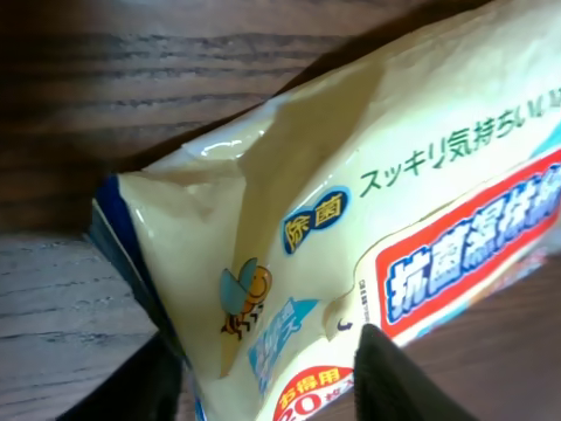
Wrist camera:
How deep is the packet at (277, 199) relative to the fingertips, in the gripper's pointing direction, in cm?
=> 2.2 centimetres.
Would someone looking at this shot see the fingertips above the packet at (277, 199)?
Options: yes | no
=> no
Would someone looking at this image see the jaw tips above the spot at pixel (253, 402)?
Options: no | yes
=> yes
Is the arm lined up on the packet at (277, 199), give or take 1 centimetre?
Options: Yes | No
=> No
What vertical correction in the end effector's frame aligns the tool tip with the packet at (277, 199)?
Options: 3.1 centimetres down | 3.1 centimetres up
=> 3.1 centimetres up
